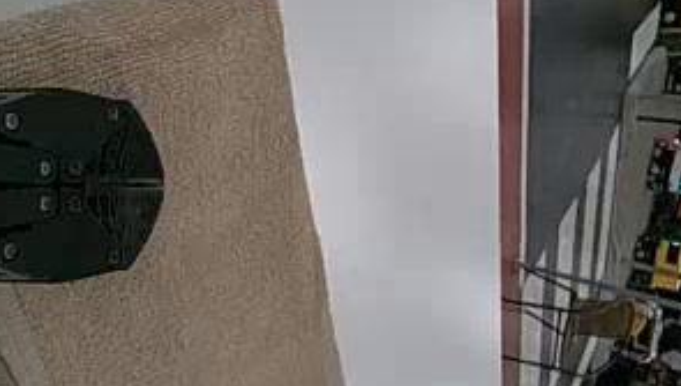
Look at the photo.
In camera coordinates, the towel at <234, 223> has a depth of 23.9 centimeters.
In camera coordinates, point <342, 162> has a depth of 34.8 centimeters.
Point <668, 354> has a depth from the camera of 796.9 centimeters.
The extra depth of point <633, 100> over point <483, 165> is 541.0 centimeters.
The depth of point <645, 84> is 638.9 centimeters.
